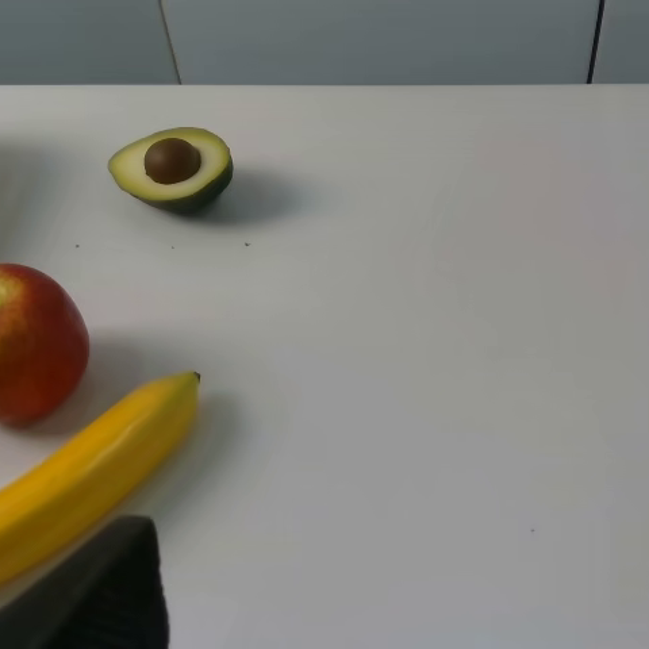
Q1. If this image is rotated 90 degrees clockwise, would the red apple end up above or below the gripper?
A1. Above

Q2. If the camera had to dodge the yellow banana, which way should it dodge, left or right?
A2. Right

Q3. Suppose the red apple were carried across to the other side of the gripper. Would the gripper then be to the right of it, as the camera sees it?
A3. No

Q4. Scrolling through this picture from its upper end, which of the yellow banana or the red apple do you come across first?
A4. The red apple

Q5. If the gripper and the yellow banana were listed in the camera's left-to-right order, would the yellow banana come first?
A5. Yes

